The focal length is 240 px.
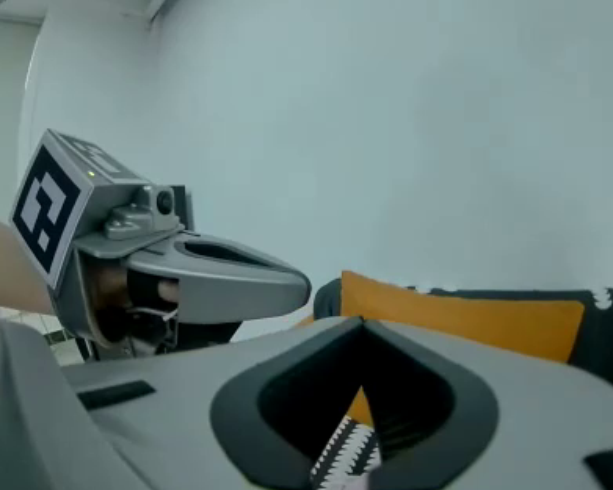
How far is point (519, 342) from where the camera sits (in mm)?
310

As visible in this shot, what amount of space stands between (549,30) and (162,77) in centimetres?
210.7

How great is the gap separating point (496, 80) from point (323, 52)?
0.548m

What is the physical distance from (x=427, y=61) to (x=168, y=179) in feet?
4.855

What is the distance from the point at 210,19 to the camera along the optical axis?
0.973 metres

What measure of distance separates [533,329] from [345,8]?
3.310 feet

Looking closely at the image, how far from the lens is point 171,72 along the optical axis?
1.284m

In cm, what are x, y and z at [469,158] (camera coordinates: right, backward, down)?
(37.7, -44.0, -19.3)

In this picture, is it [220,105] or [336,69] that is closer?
[336,69]

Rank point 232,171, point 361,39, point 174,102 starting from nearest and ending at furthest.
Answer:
point 361,39
point 232,171
point 174,102

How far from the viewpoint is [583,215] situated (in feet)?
0.960

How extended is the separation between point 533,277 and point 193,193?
1.413m

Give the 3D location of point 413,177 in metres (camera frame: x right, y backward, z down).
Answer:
(0.269, -0.544, -0.168)

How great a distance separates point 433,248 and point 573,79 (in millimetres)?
547

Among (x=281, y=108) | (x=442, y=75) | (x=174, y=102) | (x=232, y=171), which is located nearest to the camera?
(x=442, y=75)

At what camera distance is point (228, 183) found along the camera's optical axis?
102.2 cm

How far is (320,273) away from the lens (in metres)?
0.792

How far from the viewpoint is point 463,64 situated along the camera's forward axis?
38.3 centimetres

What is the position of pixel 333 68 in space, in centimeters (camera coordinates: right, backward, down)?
(5.9, -61.2, -55.1)

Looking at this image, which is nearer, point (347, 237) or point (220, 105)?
point (347, 237)

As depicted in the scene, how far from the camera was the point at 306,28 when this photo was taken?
0.637m

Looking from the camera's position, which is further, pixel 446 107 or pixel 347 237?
pixel 347 237

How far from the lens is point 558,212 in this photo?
33.1cm
